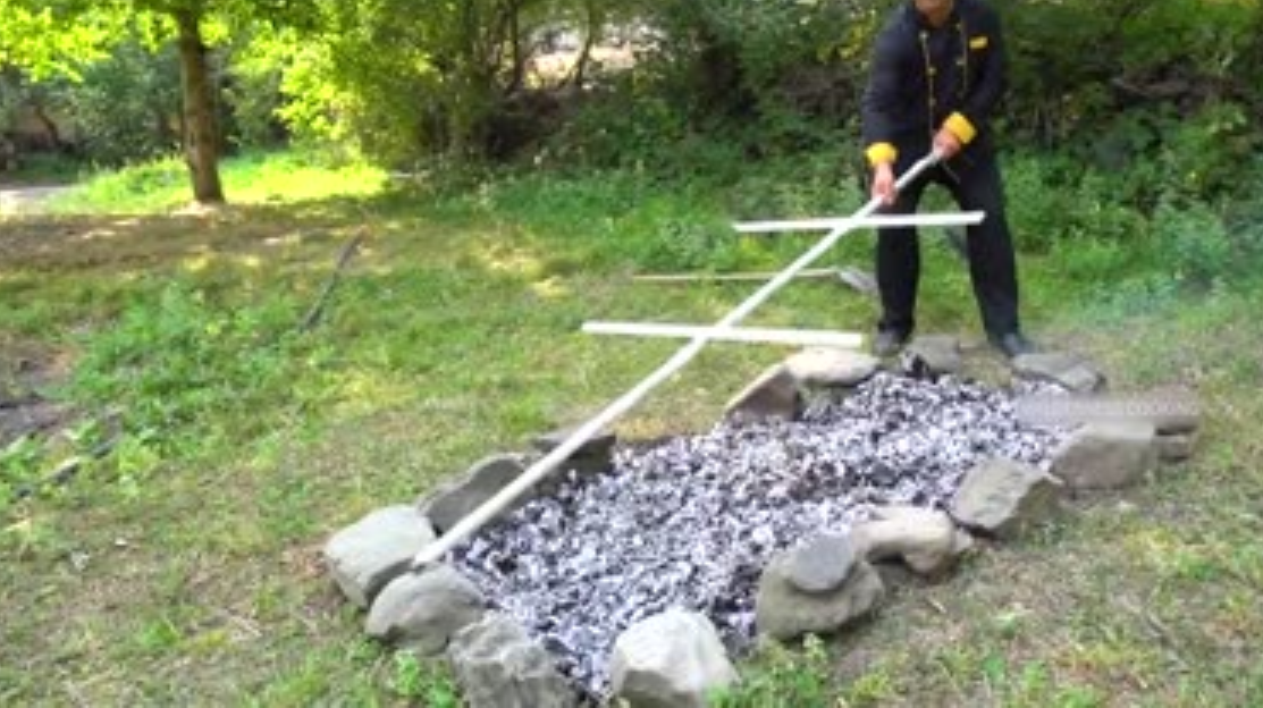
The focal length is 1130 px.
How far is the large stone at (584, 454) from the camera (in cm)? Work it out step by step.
Edges: (530, 444), (616, 442)
Physical size ≈ 27.6 cm
Size in the image = √((616 - 530)² + (444 - 442)²) = 86 px
Depth = focal length · physical size / size in the image = 1130 · 27.6 / 86 = 362.7 cm
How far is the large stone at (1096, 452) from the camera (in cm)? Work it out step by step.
Edges: (1049, 458), (1156, 453)
Physical size ≈ 31.3 cm
Size in the image = √((1156 - 1049)² + (458 - 453)²) = 107 px
Depth = focal length · physical size / size in the image = 1130 · 31.3 / 107 = 330.6 cm
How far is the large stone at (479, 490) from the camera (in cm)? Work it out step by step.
Edges: (430, 524), (525, 453)
Physical size ≈ 35.1 cm
Size in the image = √((525 - 430)² + (524 - 453)²) = 119 px
Depth = focal length · physical size / size in the image = 1130 · 35.1 / 119 = 333.3 cm
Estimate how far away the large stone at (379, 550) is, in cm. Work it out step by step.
Edges: (336, 584), (418, 507)
Physical size ≈ 30.5 cm
Size in the image = √((418 - 336)² + (584 - 507)²) = 112 px
Depth = focal length · physical size / size in the image = 1130 · 30.5 / 112 = 307.7 cm
